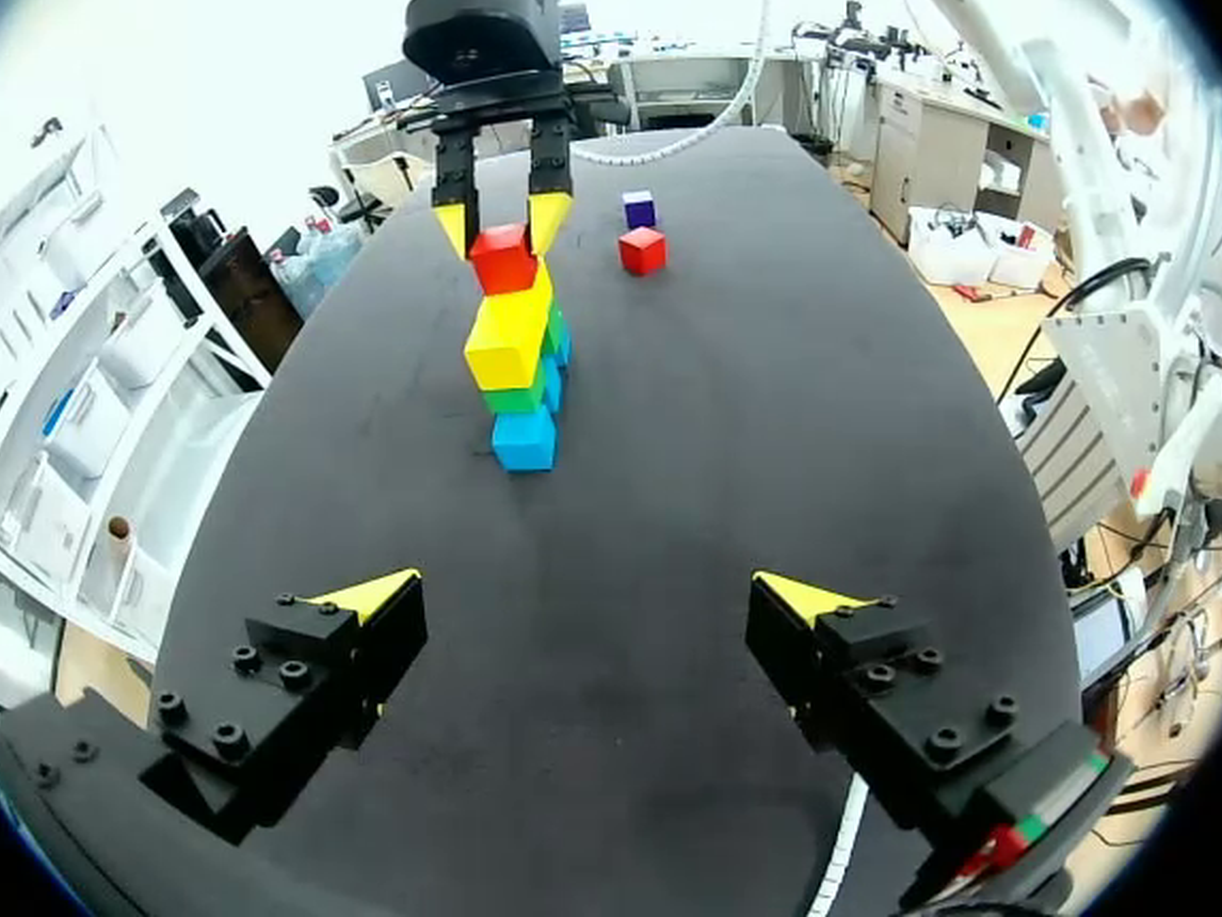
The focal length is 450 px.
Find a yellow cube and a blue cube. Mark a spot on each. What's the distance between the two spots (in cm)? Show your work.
Yellow cube: at (504, 346), depth ≈ 22.1 cm
Blue cube: at (523, 436), depth ≈ 25.9 cm
Gap in the image plane ≈ 4.7 cm
Depth gap = 25.9 - 22.1 = 3.8 cm
Straight-line distance = sqrt(gap in the image plane^2 + depth gap^2) = sqrt(4.7^2 + 3.8^2) = 6.0 cm
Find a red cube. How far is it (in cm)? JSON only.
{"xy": [504, 265], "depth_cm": 23.6}
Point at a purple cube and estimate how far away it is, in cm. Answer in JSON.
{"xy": [640, 214], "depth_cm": 43.8}
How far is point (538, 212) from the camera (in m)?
0.23
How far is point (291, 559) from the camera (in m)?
0.26
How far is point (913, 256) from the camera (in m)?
1.47
